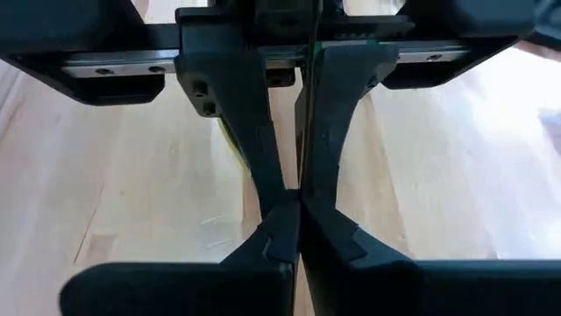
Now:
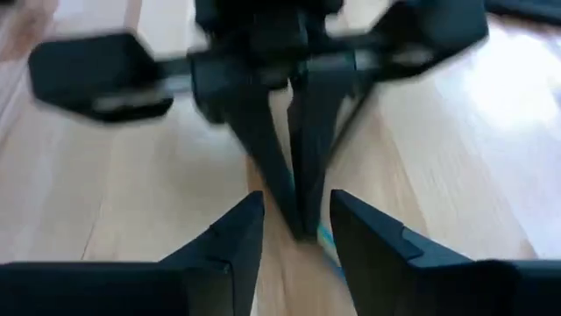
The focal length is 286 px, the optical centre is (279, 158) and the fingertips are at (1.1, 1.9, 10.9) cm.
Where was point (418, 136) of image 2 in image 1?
[409, 151]
